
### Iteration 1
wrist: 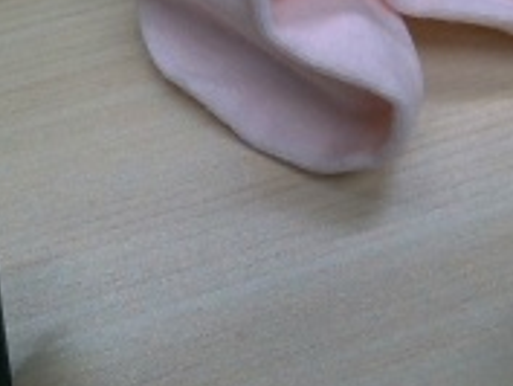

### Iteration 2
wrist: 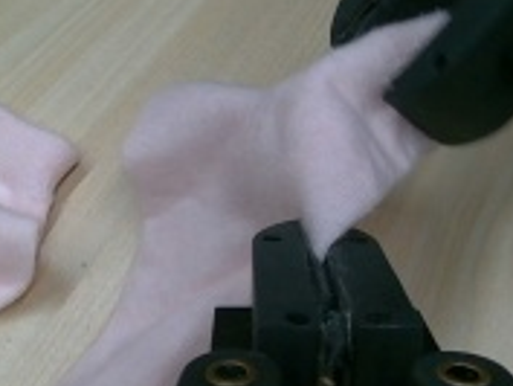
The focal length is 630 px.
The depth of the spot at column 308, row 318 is 8cm.
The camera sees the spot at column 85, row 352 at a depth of 15cm.
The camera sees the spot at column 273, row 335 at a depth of 8cm.
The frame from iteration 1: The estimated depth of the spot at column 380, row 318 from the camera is 10cm.
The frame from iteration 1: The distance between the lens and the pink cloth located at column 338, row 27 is 11cm.
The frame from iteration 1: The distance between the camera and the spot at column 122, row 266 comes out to 11cm.
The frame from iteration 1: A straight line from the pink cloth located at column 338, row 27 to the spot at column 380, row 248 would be 4cm long.
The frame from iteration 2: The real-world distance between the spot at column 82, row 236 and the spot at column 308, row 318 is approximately 10cm.
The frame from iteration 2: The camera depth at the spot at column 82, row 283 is 16cm.
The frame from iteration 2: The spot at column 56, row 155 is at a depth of 17cm.
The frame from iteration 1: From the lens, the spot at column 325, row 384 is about 10cm away.
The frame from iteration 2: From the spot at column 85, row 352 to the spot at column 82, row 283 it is 2cm.
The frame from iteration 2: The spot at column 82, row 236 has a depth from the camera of 17cm.
